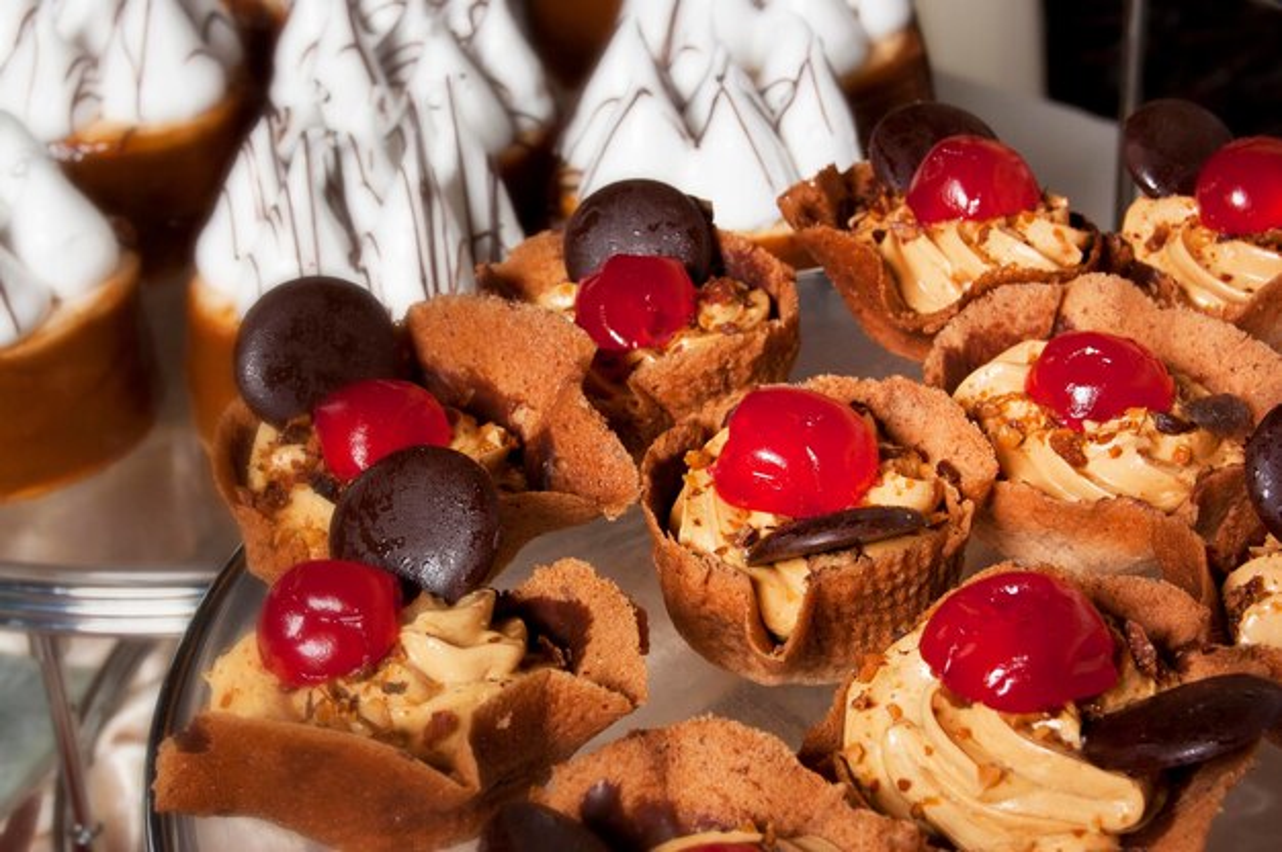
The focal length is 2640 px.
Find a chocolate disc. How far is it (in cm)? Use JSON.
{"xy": [834, 533], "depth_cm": 31.7}
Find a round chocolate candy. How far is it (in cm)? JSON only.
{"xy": [420, 521], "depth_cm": 31.8}
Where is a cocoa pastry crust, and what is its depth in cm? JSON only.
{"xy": [494, 390], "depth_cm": 36.3}
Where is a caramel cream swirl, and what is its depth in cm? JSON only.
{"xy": [396, 685], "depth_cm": 30.6}
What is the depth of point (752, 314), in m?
0.374
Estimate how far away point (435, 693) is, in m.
0.307
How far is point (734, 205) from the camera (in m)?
0.418
